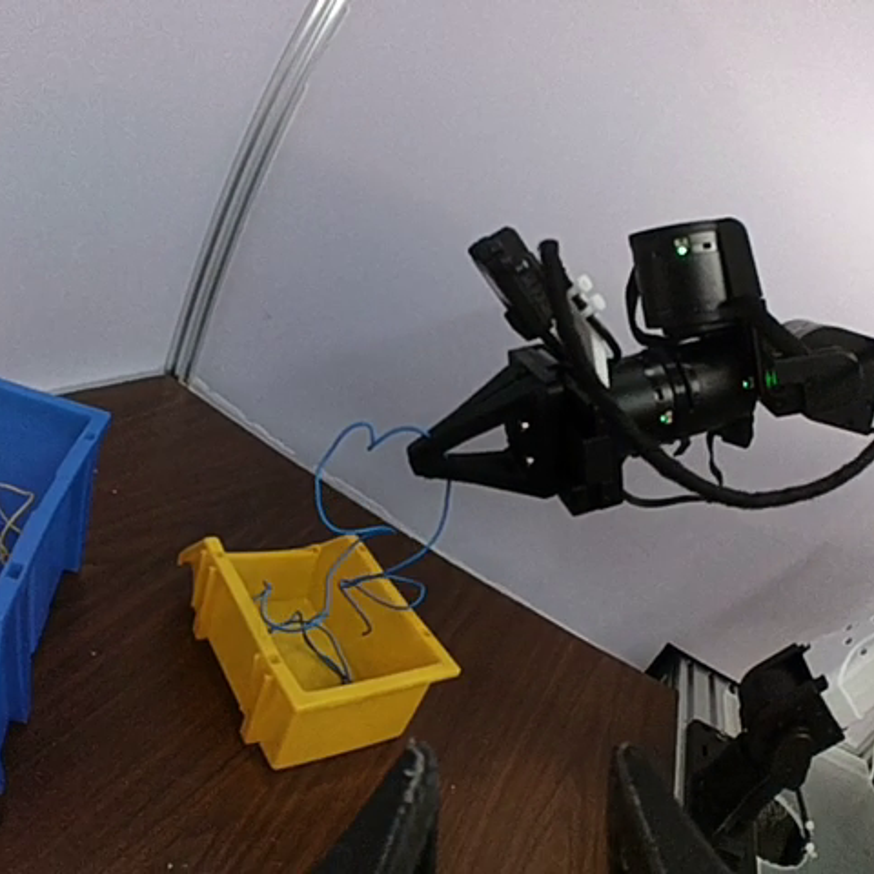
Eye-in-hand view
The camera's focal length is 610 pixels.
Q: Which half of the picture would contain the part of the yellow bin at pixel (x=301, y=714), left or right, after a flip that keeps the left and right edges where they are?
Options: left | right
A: left
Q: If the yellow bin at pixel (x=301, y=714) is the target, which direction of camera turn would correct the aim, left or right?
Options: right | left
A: left
